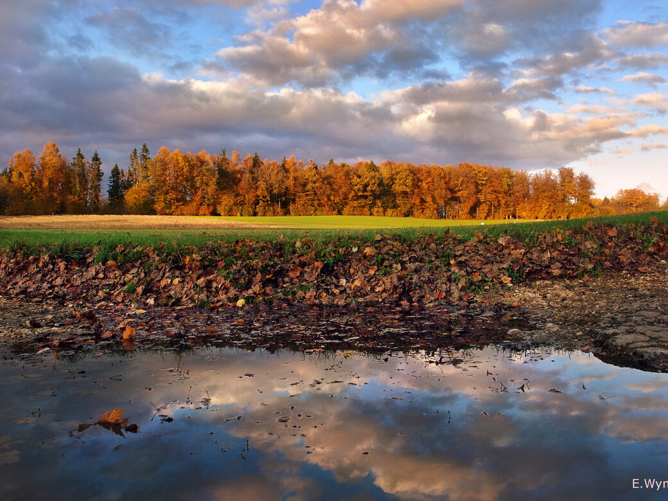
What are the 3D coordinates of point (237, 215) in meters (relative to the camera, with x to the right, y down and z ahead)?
(-14.69, -5.29, 71.12)

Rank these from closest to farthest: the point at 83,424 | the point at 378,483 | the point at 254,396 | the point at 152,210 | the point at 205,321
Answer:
the point at 378,483 → the point at 83,424 → the point at 254,396 → the point at 205,321 → the point at 152,210

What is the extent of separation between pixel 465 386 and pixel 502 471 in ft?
4.75

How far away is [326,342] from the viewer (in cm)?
601

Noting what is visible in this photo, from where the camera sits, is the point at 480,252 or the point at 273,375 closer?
the point at 273,375

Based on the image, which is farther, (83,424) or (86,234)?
(86,234)

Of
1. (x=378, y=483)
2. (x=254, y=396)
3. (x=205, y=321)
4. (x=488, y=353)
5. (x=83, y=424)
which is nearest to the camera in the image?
(x=378, y=483)

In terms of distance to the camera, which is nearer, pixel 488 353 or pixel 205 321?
pixel 488 353

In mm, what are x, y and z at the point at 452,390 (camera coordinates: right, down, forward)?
(1039, 1229, 4157)

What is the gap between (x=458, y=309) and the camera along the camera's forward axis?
8.05 metres

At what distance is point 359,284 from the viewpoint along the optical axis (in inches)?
357

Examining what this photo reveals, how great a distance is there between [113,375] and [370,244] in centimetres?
646

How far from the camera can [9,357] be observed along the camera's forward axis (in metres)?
5.26

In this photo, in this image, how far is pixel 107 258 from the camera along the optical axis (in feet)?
32.3

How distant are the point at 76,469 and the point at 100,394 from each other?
1.35 meters

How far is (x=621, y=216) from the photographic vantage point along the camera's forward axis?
54.4 ft

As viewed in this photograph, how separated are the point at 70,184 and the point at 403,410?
3409 inches

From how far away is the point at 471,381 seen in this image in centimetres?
440

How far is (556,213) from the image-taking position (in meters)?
80.0

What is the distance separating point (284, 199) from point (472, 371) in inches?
2950

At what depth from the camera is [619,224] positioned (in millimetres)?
12485

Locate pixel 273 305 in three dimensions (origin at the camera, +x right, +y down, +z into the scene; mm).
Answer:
(-1093, 982, 8415)

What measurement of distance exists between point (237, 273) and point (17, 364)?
4.56 meters
